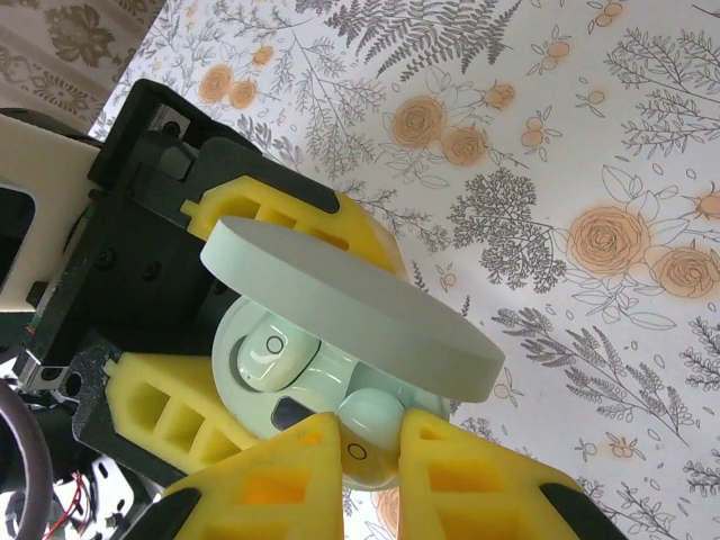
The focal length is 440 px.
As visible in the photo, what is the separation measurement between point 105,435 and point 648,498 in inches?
9.57

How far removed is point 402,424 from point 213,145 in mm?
80

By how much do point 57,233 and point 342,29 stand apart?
1.019ft

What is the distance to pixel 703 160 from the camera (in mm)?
233

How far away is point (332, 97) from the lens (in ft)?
1.15

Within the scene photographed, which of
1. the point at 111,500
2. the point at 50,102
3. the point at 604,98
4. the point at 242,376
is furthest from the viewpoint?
the point at 50,102

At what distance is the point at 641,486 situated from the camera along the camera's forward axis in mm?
218

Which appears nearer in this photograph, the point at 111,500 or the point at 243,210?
the point at 243,210

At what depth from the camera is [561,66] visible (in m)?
0.28

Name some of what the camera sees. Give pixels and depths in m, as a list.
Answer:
- open mint-green plastic charging case (350, 305): 0.067 m

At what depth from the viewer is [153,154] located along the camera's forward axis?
4.48 inches

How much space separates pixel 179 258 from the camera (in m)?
0.14

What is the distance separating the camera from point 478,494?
0.06 m

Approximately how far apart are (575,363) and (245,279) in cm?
22.3

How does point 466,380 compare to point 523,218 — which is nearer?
point 466,380

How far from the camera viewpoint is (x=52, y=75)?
19.91 inches

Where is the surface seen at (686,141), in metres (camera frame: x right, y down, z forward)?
(0.178, -0.071, 0.238)

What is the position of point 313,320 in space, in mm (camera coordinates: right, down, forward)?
(-8, 8, 68)
